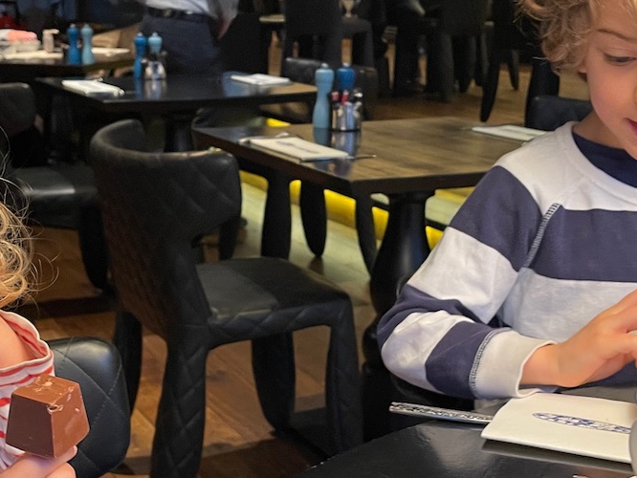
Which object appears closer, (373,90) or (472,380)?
(472,380)

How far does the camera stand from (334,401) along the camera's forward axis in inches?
110

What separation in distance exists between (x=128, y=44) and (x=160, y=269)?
4.69 meters

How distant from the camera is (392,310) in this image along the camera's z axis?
4.67 feet

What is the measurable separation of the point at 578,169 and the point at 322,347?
8.85 feet

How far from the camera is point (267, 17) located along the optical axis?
9.31 meters

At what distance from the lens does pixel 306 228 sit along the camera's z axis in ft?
17.4

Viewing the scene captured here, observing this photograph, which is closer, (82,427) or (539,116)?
(82,427)

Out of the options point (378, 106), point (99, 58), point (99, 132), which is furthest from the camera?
point (378, 106)

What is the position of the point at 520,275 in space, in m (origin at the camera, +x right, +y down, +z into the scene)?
(0.27, 0.05, 1.49)

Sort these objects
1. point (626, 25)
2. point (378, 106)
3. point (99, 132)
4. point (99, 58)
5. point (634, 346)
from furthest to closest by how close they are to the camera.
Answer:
1. point (378, 106)
2. point (99, 58)
3. point (99, 132)
4. point (626, 25)
5. point (634, 346)

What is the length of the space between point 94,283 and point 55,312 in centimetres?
28

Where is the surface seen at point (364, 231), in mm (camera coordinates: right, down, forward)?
(213, -31, 5059)

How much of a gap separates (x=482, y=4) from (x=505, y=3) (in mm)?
1419

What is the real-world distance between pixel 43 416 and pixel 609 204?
3.34 feet

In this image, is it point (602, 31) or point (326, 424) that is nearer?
point (602, 31)

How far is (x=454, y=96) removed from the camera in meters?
9.74

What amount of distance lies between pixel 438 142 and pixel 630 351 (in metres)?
2.20

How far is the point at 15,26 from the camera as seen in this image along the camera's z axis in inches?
289

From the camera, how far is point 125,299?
2.78 metres

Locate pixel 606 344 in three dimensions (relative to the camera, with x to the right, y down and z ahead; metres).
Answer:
(0.29, 0.11, 1.12)

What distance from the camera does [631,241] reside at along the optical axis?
4.84 feet

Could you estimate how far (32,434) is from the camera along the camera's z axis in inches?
26.0
